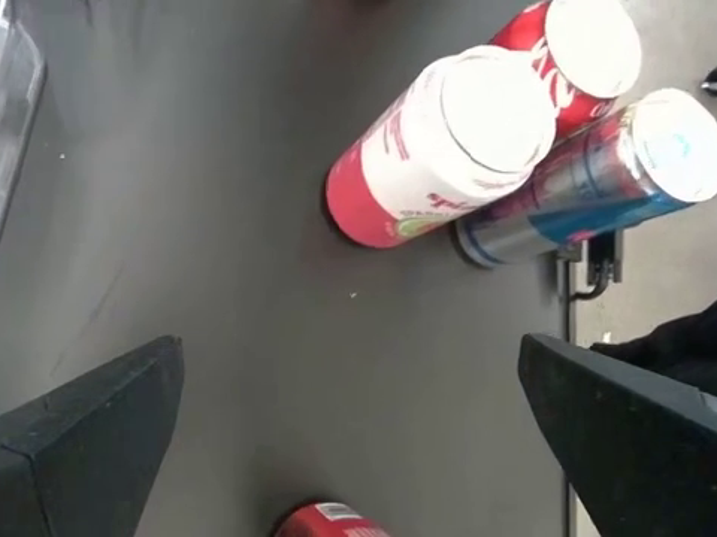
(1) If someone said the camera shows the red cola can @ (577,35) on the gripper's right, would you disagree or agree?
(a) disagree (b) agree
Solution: (b) agree
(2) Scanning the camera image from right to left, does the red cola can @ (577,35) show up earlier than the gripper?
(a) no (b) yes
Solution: (b) yes
